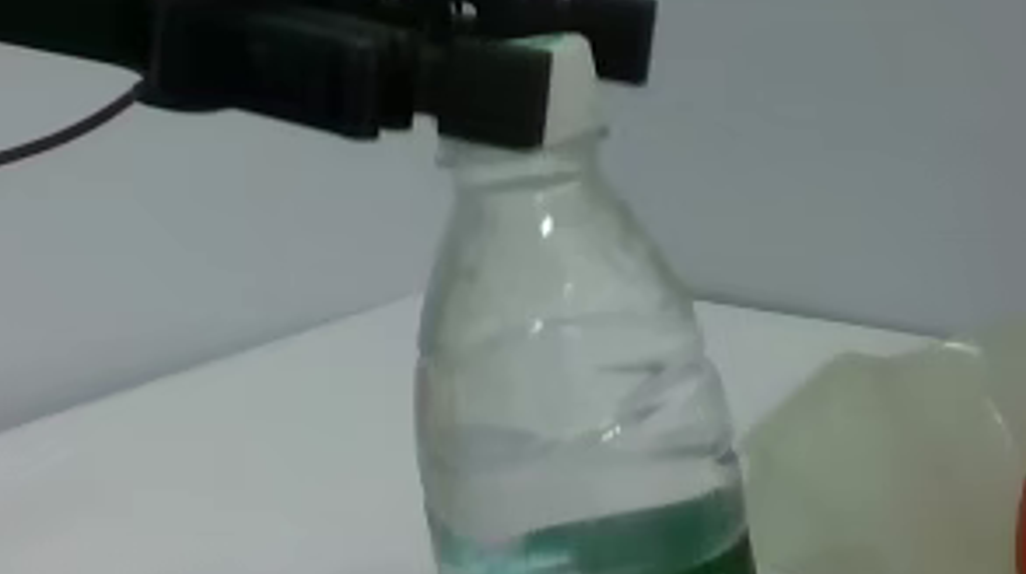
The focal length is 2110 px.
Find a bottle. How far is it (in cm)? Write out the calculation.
Pixel: (576, 432)
Endpoints: (425, 496), (733, 444)
Apparent span = √((733 - 425)² + (496 - 444)²) = 312 px
Real span ≈ 5.7 cm
Distance = focal length · real span / apparent span = 2110 · 5.7 / 312 = 38.5 cm
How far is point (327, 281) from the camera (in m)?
1.000
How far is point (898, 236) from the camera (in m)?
0.794
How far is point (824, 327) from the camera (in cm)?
82.8
